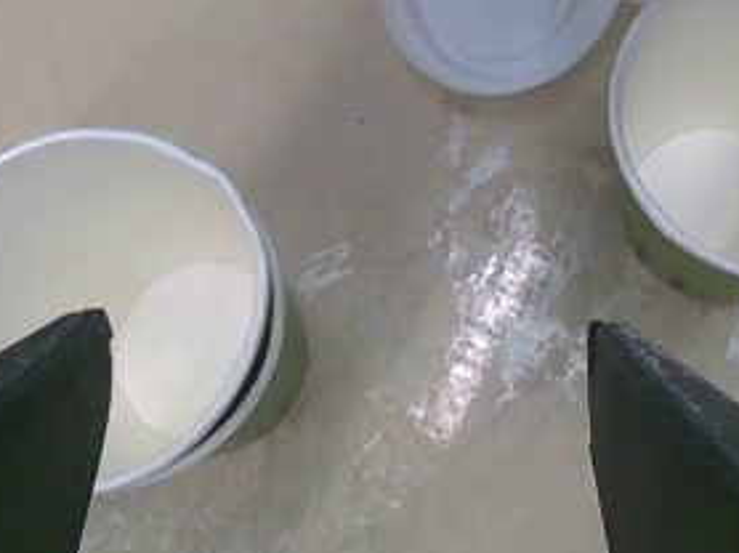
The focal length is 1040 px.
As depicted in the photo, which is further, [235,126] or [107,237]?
[235,126]

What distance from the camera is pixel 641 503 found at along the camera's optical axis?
120 mm

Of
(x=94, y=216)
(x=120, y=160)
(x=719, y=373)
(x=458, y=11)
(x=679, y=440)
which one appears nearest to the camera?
(x=679, y=440)

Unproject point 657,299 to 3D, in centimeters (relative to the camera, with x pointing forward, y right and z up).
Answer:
(35.2, 9.8, -0.7)

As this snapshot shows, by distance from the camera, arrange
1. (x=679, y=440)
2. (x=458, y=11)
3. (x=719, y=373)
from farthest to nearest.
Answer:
(x=458, y=11) → (x=719, y=373) → (x=679, y=440)

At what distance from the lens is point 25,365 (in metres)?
0.122

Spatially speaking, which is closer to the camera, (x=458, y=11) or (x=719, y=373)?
(x=719, y=373)

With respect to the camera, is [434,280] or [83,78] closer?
[434,280]

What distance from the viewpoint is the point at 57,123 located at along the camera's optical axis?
0.396 meters

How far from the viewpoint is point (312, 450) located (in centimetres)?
35.9

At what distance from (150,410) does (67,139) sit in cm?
11.9

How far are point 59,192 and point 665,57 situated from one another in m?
0.171

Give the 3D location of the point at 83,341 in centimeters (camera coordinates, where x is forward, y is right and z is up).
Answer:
(13.8, -3.7, -0.8)

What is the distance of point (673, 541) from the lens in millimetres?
107

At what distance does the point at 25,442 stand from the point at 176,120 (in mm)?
284

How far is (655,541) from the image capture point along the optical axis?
11.5 centimetres

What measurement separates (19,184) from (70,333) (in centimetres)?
14.4

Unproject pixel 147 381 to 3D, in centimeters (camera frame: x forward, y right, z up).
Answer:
(34.8, -7.3, -3.4)

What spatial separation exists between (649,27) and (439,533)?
178 millimetres

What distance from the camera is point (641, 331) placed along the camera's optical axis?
1.150ft

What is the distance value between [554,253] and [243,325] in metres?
0.109

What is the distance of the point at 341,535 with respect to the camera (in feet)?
1.156

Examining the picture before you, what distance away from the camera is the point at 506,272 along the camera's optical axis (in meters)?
0.361
